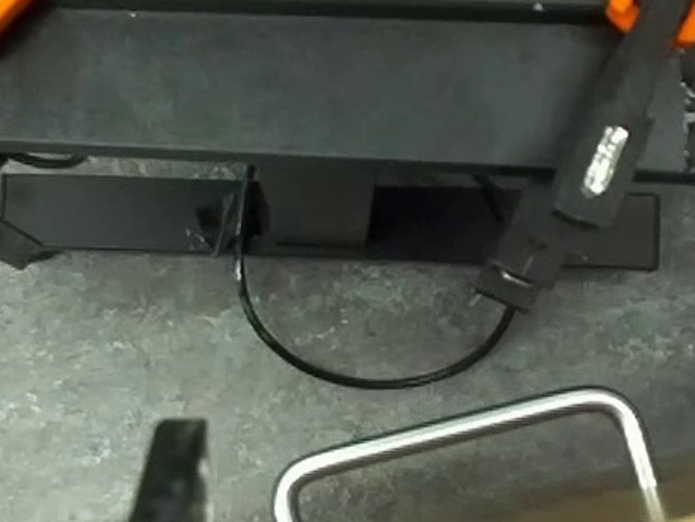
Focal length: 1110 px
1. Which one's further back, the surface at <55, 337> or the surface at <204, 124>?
Between the surface at <55, 337> and the surface at <204, 124>, the more distant from the lens is the surface at <55, 337>.
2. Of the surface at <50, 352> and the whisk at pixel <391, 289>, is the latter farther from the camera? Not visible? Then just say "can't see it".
can't see it
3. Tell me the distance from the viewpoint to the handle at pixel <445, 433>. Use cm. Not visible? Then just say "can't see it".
The camera is separated from the handle at pixel <445, 433> by 32.5 centimeters.
